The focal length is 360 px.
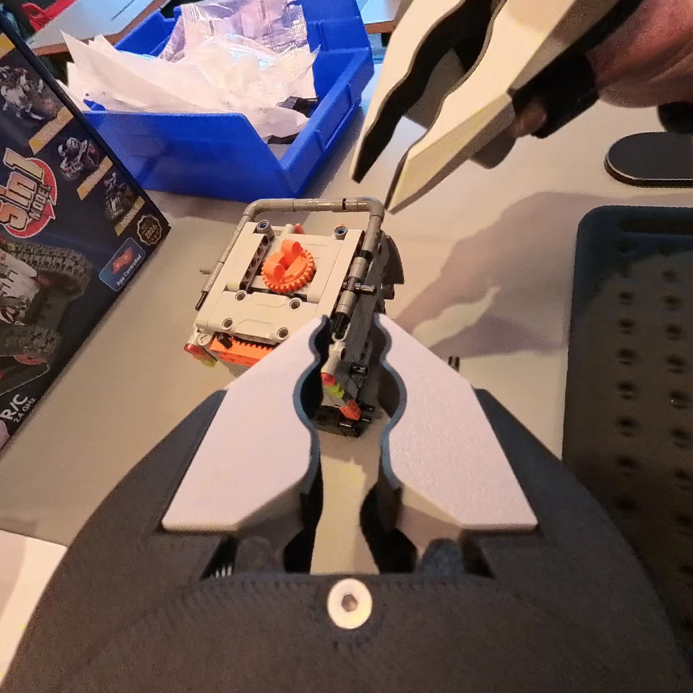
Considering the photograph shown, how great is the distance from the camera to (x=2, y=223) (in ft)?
0.903

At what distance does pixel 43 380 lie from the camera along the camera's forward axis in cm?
32.7

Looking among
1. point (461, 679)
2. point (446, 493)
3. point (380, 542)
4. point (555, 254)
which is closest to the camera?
point (461, 679)

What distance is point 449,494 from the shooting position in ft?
0.219

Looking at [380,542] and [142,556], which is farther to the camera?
[380,542]

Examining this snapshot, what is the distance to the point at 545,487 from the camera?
6.7cm

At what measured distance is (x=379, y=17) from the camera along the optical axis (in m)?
1.326

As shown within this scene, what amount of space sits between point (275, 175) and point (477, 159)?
0.212m

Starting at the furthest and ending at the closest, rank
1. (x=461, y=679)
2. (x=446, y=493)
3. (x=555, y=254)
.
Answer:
(x=555, y=254), (x=446, y=493), (x=461, y=679)

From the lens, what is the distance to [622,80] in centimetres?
16.7

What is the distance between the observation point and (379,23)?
1.311 metres

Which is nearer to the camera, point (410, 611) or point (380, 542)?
point (410, 611)

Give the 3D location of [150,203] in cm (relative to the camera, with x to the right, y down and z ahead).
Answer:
(-20.5, -14.8, 38.3)

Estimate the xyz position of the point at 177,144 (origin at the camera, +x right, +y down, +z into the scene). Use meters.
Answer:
(-0.161, -0.193, 0.352)

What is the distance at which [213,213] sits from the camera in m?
0.406

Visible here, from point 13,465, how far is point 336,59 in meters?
0.513

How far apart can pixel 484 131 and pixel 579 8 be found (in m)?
0.045

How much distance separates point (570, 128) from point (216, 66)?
0.333m

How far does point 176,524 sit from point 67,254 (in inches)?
13.87

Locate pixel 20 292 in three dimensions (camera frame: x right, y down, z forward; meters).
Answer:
(-0.262, -0.043, 0.295)

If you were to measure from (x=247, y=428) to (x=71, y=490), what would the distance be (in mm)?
284

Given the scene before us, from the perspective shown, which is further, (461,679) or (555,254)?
(555,254)

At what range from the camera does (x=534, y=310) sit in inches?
10.10
